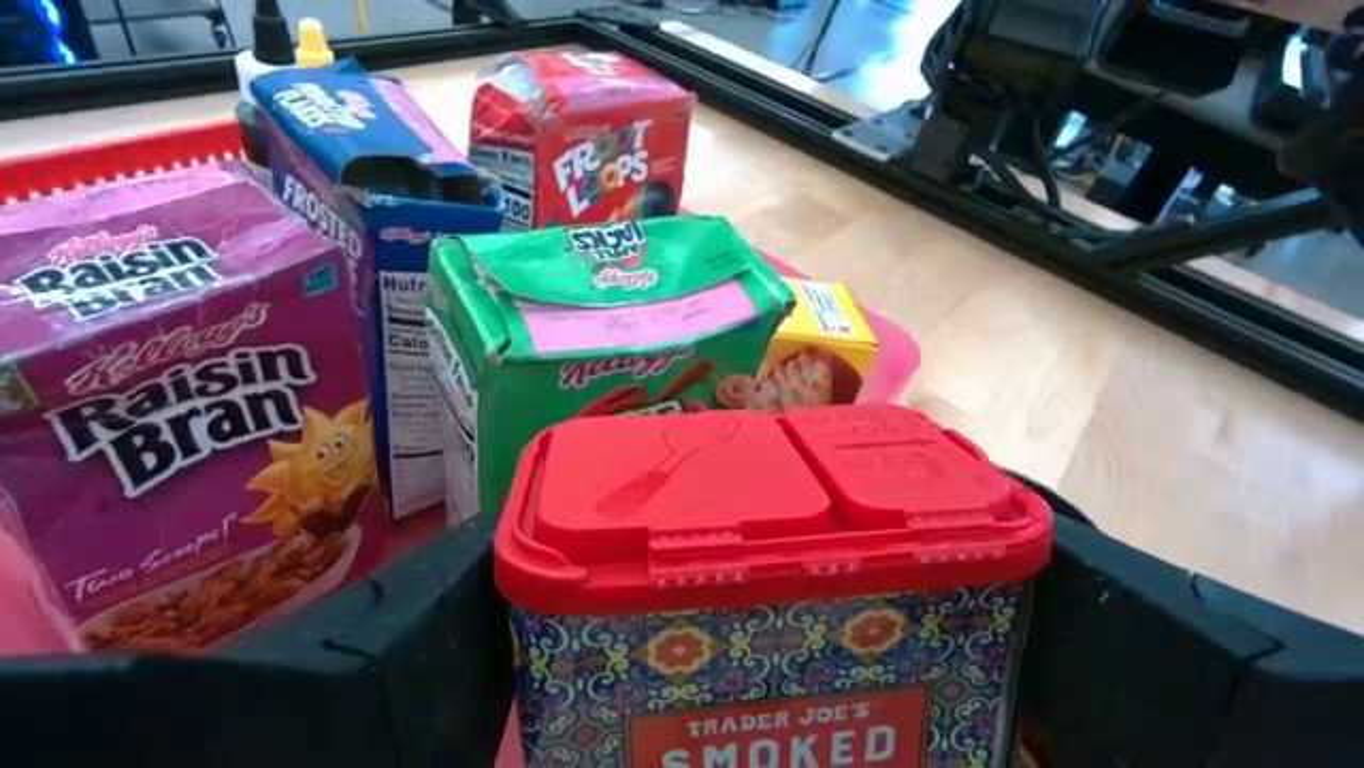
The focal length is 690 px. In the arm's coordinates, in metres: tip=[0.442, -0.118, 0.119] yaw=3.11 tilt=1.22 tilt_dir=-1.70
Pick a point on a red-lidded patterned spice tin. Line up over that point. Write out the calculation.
Red-lidded patterned spice tin: pixel (772, 560)
Going straight down, the gripper lands at: (751, 511)
Gap right in the picture ≈ -0.008 m (as if seen from straight overhead; perspective puts the point's pixel right of the landing spot)
Gap up in the picture ≈ -0.028 m
Picture right, in the arm's axes = (cos(yaw), sin(yaw)) = (cos(3.11), sin(3.11)) = (-1.000, 0.032)
Picture up, in the arm's axes = (-sin(yaw), cos(yaw)) = (-0.032, -1.000)
Move = gap right × picture right + gap up × picture up = -0.008 × (-1.000, 0.032) + (-0.028) × (-0.032, -1.000) = (0.009, 0.028) m
Goal = tip + move = (0.442, -0.118) + (0.009, 0.028) = (0.451, -0.090) m
Length of the move = √(0.009² + 0.028²) = 0.029 m
Lined up already (within 0.02 m)? 0.029 ≥ 0.02, so no
